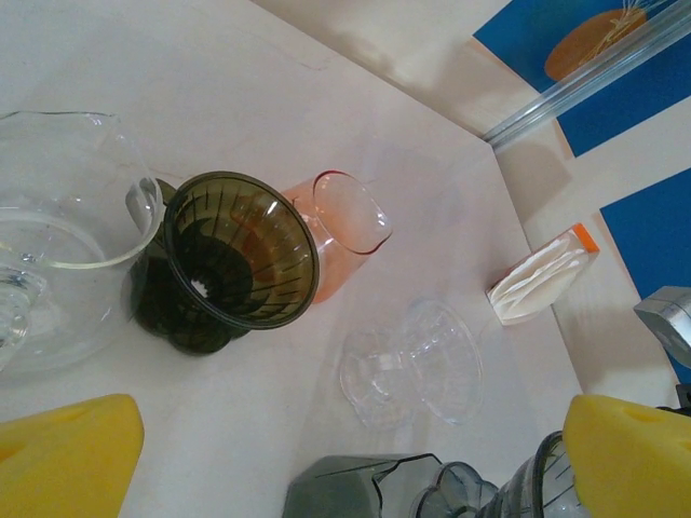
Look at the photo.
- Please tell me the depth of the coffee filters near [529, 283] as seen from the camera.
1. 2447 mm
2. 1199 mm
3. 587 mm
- 3.
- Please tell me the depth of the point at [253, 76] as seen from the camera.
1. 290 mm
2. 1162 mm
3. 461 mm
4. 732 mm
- 3.
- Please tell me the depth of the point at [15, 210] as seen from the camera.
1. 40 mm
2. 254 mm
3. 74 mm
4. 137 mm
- 2.
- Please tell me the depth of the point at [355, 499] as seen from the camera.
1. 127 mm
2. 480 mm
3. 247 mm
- 3.
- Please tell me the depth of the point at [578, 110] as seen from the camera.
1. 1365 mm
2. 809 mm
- 2.
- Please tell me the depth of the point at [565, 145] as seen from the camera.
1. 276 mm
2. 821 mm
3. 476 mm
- 2.
